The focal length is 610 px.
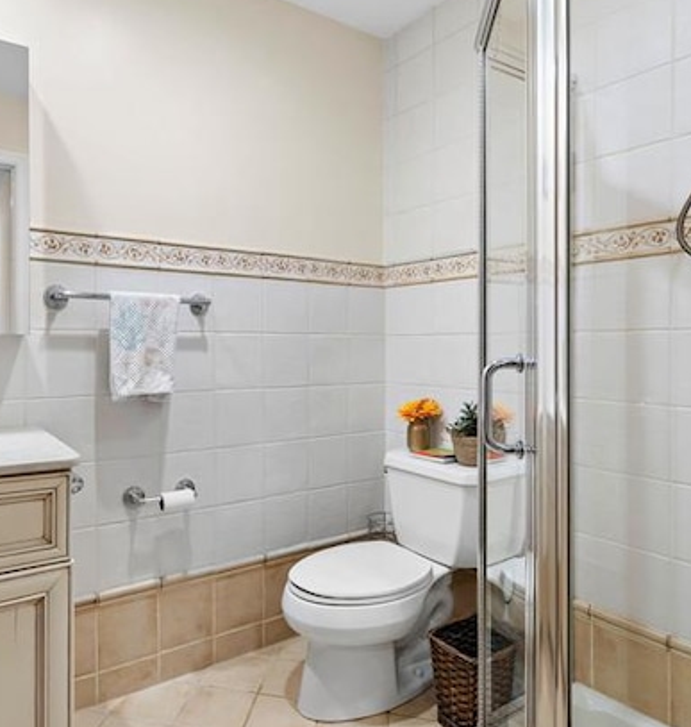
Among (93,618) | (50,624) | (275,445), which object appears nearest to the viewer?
(50,624)

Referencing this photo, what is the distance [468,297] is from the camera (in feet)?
6.97

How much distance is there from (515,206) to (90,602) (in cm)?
156

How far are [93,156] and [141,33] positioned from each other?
44 cm

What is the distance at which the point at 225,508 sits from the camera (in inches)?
80.3

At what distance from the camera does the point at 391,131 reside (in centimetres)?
240

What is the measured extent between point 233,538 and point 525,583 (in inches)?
45.9

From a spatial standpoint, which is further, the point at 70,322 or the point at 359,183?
the point at 359,183

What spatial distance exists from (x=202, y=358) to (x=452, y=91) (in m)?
1.29

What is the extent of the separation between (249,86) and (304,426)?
4.02 feet

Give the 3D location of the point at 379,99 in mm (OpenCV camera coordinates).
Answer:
(131, -1080, 2421)

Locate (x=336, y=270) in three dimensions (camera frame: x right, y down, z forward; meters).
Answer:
(-0.04, -0.36, 2.31)

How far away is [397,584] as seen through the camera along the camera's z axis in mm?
1757

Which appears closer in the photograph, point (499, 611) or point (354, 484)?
point (499, 611)

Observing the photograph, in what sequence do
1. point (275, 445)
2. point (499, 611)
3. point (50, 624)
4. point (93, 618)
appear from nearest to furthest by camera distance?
1. point (50, 624)
2. point (499, 611)
3. point (93, 618)
4. point (275, 445)

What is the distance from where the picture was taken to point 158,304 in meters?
1.76

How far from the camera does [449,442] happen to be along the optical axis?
2.21 meters

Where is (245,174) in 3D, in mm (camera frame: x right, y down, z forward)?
(-352, -663, 2039)

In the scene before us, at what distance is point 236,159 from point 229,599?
1.48 m

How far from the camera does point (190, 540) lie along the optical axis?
1.96 m

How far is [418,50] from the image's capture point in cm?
227

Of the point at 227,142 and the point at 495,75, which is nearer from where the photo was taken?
the point at 495,75

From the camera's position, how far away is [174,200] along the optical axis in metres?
1.87
